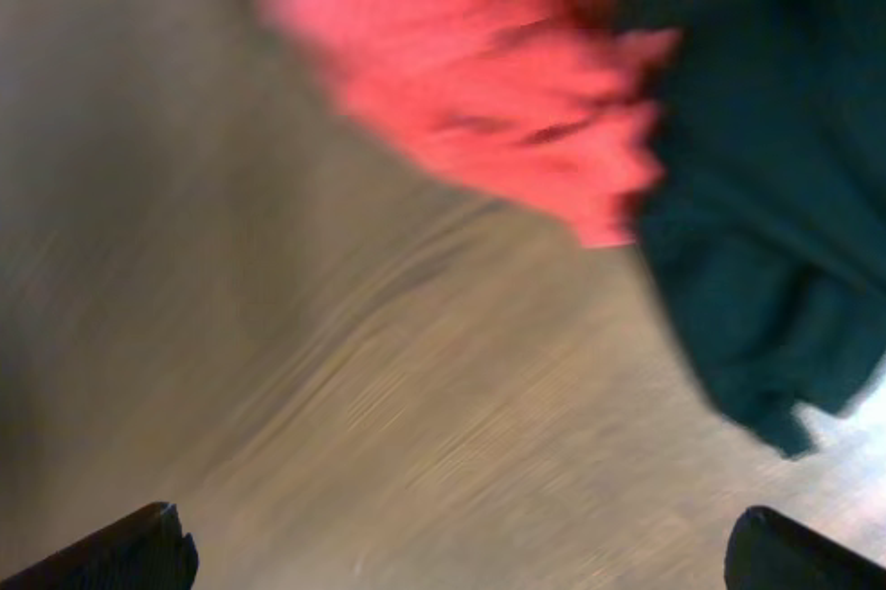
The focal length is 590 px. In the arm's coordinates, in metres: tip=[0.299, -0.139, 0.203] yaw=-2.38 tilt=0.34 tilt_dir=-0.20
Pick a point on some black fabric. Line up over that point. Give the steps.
Black fabric: at (841, 214)
Spot straight below the gripper: (541, 330)
Gap right in the picture: about 0.129 m
Gap up in the picture: about 0.058 m
Picture right, in the arm's axes = (cos(yaw), sin(yaw)) = (cos(-2.38), sin(-2.38)) = (-0.724, -0.690)
Picture up, in the arm's axes = (-sin(yaw), cos(yaw)) = (0.690, -0.724)
Move = gap right * picture right + gap up * picture up = 0.129 * (-0.724, -0.690) + 0.058 * (0.690, -0.724) = (-0.053, -0.131) m
Goal = tip + move = (0.299, -0.139) + (-0.053, -0.131) = (0.246, -0.270) m
Length of the move = sqrt((-0.053)^2 + (-0.131)^2) = 0.141 m
Lined up already (within 0.02 m)? 0.141 >= 0.02, so no
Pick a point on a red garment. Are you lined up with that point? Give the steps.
Red garment: at (488, 81)
Spot straight below the gripper: (541, 330)
Gap right in the picture: about -0.023 m
Gap up in the picture: about 0.115 m
Picture right, in the arm's axes = (cos(yaw), sin(yaw)) = (cos(-2.38), sin(-2.38)) = (-0.724, -0.690)
Picture up, in the arm's axes = (-sin(yaw), cos(yaw)) = (0.690, -0.724)
Move = gap right * picture right + gap up * picture up = -0.023 * (-0.724, -0.690) + 0.115 * (0.690, -0.724) = (0.096, -0.067) m
Goal = tip + move = (0.299, -0.139) + (0.096, -0.067) = (0.395, -0.206) m
Length of the move = sqrt(0.096^2 + (-0.067)^2) = 0.117 m
Lined up (within 0.02 m)? 0.117 >= 0.02, so no
